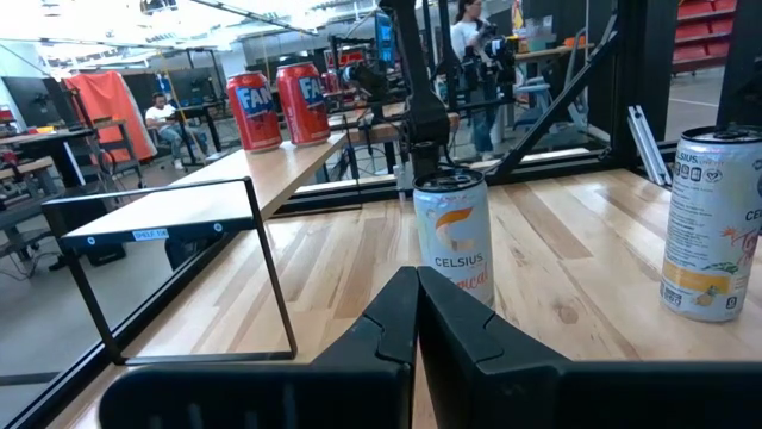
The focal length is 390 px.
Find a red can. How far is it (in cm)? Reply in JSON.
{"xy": [303, 103], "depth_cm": 58.6}
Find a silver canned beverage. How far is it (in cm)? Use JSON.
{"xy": [450, 190], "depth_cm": 28.0}
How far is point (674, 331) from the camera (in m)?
0.32
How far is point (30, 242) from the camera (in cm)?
326.7
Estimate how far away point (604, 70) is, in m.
0.72
